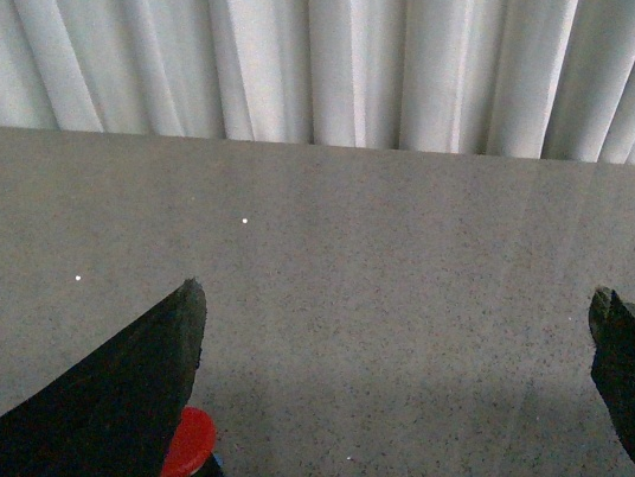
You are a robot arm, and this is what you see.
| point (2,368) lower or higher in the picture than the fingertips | Lower |
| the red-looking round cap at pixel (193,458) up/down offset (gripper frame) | Down: 16.5 centimeters |
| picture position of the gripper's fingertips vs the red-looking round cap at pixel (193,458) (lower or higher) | Higher |
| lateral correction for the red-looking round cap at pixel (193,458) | Left |
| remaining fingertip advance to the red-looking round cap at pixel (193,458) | 6.4 centimeters |
